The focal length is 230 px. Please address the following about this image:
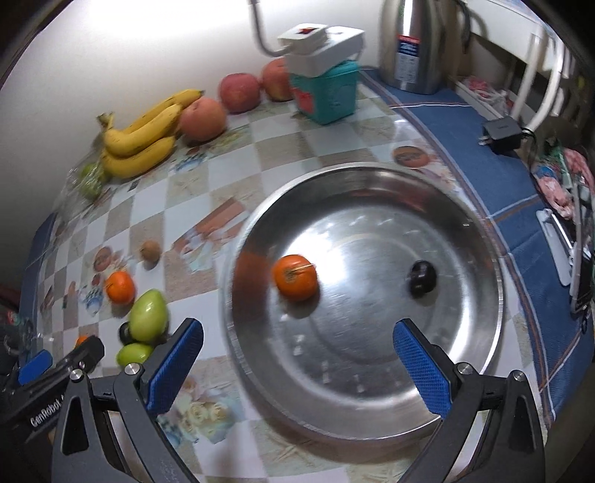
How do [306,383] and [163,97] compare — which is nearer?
[306,383]

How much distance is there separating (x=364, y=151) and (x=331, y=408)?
26.8 centimetres

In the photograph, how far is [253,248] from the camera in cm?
18.8

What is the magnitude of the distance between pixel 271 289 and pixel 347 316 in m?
0.068

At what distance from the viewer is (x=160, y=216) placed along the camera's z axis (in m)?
0.251

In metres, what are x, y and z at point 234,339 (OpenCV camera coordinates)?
(-0.045, 0.060, 0.151)

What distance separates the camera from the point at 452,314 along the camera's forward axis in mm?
160

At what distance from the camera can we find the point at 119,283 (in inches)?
7.48

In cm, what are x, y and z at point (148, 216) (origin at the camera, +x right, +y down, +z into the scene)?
(-19.7, -5.2, 25.5)

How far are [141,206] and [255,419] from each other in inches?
11.83

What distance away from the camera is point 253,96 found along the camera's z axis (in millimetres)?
298

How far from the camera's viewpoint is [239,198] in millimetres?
240

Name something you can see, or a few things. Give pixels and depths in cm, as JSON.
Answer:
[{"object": "steel bowl", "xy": [483, 238], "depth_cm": 15.0}]

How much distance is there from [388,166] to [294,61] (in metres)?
0.158

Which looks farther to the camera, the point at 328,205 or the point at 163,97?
the point at 163,97

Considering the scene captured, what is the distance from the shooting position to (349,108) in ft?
0.875

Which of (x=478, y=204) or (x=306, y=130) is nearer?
(x=478, y=204)

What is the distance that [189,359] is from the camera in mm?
89
